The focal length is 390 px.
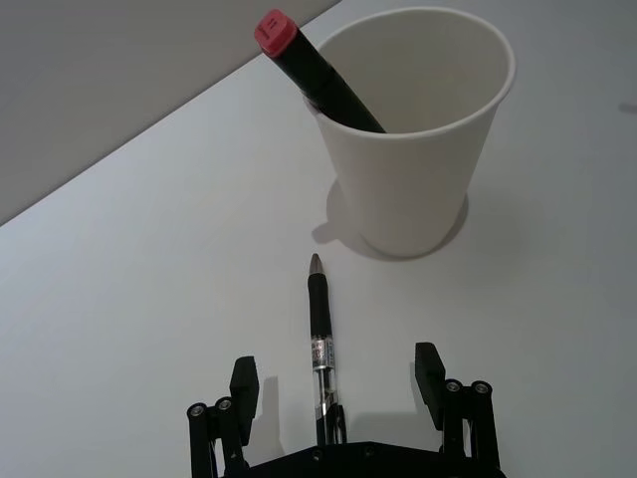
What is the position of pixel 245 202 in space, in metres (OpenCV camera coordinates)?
(-0.055, -0.022, 0.289)

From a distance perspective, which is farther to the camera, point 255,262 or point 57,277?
point 57,277

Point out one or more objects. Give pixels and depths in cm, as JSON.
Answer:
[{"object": "pen holder", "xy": [418, 169], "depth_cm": 16.1}]

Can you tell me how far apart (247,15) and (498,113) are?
0.24 metres

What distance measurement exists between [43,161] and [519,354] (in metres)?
0.37

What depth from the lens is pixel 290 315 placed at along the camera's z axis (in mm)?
235

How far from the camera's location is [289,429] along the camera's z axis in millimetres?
201

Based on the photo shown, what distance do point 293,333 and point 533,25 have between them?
346 mm

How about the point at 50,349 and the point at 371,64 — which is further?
the point at 50,349

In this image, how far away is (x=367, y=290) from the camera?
0.23m

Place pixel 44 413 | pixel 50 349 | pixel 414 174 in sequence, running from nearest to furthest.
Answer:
pixel 414 174 → pixel 44 413 → pixel 50 349

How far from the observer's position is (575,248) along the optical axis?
0.746ft

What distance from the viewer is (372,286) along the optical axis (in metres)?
0.24

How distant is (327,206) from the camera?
0.897ft

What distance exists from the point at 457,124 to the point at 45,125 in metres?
0.32

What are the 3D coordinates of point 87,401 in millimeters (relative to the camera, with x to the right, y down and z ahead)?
(-137, 99, 227)

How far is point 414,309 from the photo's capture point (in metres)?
0.22

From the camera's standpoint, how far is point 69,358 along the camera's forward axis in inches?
9.65
